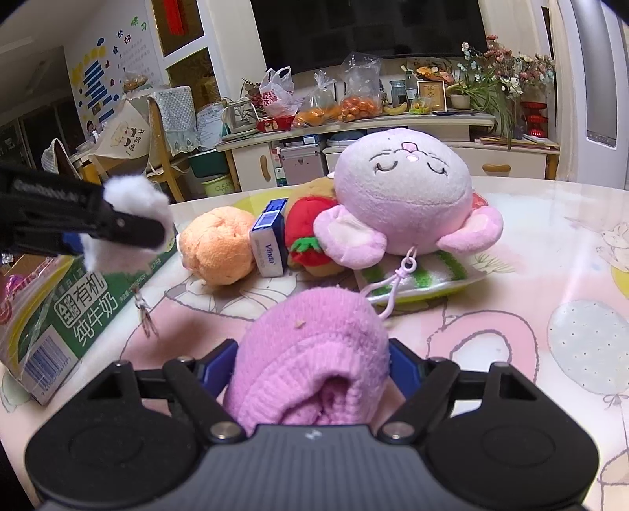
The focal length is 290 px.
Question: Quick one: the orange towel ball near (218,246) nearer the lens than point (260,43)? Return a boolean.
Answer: true

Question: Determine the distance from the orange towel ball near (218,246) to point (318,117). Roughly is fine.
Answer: 1105 mm

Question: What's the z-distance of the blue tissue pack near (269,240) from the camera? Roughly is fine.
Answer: 249 mm

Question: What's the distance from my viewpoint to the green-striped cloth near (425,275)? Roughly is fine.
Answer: 195 mm

